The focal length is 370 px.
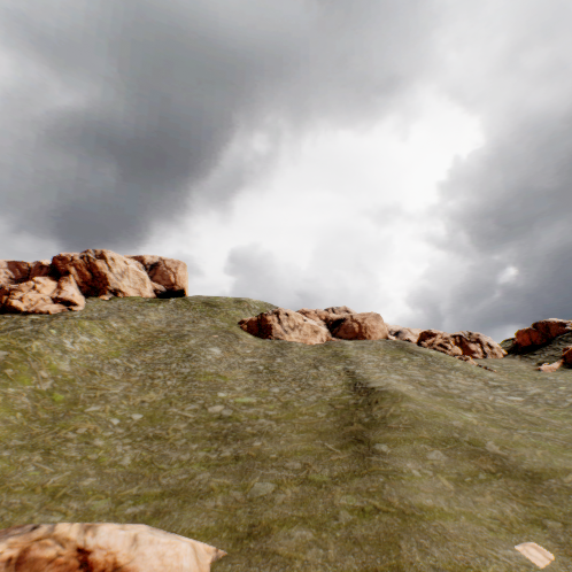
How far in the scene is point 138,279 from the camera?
264 ft

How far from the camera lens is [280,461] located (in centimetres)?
1902

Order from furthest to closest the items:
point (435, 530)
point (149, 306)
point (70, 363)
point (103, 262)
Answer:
point (103, 262) > point (149, 306) > point (70, 363) > point (435, 530)

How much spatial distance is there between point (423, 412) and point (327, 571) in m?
14.2

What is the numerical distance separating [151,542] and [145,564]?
0.60 m

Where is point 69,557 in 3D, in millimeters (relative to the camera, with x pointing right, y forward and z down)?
(-5887, 10126, 7489)

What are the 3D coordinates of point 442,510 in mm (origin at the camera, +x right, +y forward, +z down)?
(5918, 13016, 8509)

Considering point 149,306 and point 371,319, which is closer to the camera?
point 371,319

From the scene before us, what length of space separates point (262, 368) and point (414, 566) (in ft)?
104

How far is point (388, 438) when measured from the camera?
19743 millimetres

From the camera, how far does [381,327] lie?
194 ft

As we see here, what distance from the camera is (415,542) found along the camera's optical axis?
11.1 m

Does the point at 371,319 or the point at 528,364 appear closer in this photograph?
the point at 528,364

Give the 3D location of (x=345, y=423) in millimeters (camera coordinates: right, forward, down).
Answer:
(3901, 23229, 9038)

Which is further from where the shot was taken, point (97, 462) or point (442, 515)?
point (97, 462)

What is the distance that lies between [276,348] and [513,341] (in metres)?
40.7

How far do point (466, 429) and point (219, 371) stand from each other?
25.2 meters

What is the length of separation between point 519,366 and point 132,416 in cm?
4396

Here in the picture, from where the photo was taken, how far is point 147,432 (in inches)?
977

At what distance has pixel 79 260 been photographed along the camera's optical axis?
75.2 metres

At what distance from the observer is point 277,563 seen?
11270 mm

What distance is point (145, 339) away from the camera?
165ft

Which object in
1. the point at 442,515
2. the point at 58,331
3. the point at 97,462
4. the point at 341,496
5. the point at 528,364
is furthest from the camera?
the point at 528,364
